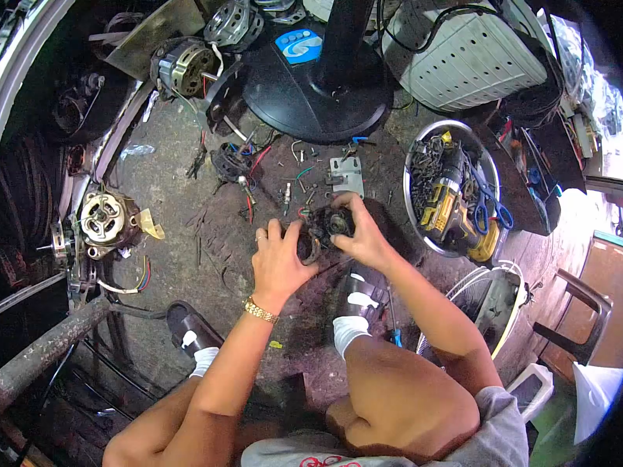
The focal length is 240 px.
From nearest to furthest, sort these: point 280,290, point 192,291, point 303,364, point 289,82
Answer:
point 280,290 → point 289,82 → point 192,291 → point 303,364

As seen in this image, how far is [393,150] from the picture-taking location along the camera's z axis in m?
0.507

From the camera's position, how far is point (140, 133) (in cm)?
44.3

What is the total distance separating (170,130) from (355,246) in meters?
0.480

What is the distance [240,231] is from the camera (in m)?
0.514

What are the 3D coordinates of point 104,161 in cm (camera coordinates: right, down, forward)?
(-49.1, -17.9, 40.1)

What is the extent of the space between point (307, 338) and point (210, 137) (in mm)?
546

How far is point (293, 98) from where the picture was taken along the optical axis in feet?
1.355

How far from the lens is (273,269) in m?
0.373

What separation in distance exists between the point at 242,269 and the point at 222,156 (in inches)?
10.14

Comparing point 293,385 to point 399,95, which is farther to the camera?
point 293,385

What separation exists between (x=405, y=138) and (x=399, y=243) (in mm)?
249

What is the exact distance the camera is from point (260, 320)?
1.091 feet

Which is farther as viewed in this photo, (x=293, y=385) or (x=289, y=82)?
(x=293, y=385)

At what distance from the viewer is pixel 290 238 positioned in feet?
1.287

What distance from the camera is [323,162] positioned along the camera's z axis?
0.496 meters

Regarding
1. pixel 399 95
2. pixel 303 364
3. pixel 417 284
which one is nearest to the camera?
pixel 417 284

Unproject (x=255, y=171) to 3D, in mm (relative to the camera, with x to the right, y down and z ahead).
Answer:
(-117, -131, 487)

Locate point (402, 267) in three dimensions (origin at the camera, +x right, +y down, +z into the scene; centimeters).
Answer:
(14.0, 5.1, 34.5)

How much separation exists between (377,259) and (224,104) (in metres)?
0.446

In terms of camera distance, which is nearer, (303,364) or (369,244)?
(369,244)

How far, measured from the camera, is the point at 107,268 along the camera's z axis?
0.490 m

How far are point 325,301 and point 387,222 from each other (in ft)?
0.776
